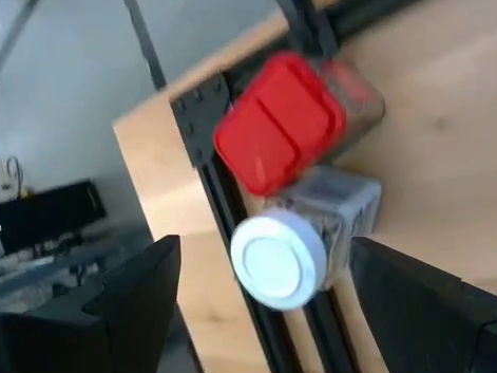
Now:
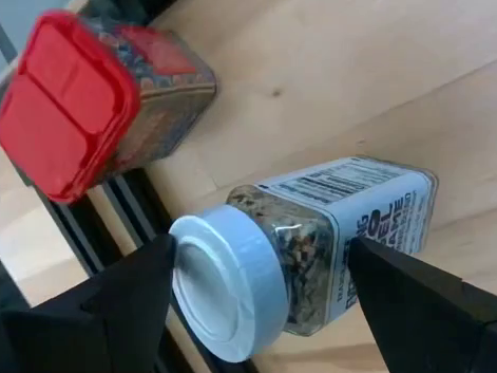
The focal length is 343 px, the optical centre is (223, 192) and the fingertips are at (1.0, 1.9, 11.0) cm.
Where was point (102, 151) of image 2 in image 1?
[307, 160]
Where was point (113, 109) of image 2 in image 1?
[326, 131]
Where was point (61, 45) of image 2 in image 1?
[290, 81]
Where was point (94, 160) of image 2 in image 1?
[298, 166]
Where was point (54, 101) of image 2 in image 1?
[274, 121]
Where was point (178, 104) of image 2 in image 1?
[358, 124]
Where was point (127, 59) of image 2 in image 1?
[336, 93]
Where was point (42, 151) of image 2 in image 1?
[254, 154]
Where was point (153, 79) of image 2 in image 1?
[352, 108]
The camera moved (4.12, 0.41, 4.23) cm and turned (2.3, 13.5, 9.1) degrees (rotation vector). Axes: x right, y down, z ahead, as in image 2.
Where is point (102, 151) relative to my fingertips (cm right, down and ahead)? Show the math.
Same point in image 1: (307, 160)
Lens distortion: small
Without the rotation = (307, 160) rotated by (-2.3, -13.5, -9.1) degrees = (220, 168)
Shift in x = 220 - 102 = 118 px
Pixels from centre = 220 - 223 = -3 px
Depth = (focal length × move right - pixels from centre × move ahead) / shift = (343 × 4.12 - (-3) × 4.23) / 118 = (1413.16 - (-12.69)) / 118 = 1425.85 / 118 = 12.1 cm
Right of the camera = (x - centre x) × depth / focal length = (102 - 223) × 12.1 / 343 = -4.3 cm
Down from the camera = (y - centre y) × depth / focal length = (151 - 192) × 12.1 / 343 = -1.4 cm
From the fingertips = (right, down, depth) - fingertips = (-4.3, -1.4, 12.1) - (1.0, 1.9, 11.0) = (-5.3, -3.3, 1.1) cm
Between the fingers? no
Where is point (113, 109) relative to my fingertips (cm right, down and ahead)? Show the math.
Same point in image 1: (326, 131)
Lens distortion: small
Without the rotation = (326, 131) rotated by (-2.3, -13.5, -9.1) degrees = (233, 139)
Shift in x = 233 - 113 = 120 px
Pixels from centre = 233 - 223 = 10 px
Depth = (focal length × move right - pixels from centre × move ahead) / shift = (343 × 4.12 - 10 × 4.23) / 120 = (1413.16 - 42.3) / 120 = 1370.86 / 120 = 11.4 cm
Right of the camera = (x - centre x) × depth / focal length = (113 - 223) × 11.4 / 343 = -3.7 cm
Down from the camera = (y - centre y) × depth / focal length = (109 - 192) × 11.4 / 343 = -2.8 cm
From the fingertips = (right, down, depth) - fingertips = (-3.7, -2.8, 11.4) - (1.0, 1.9, 11.0) = (-4.7, -4.7, 0.4) cm
Between the fingers? no
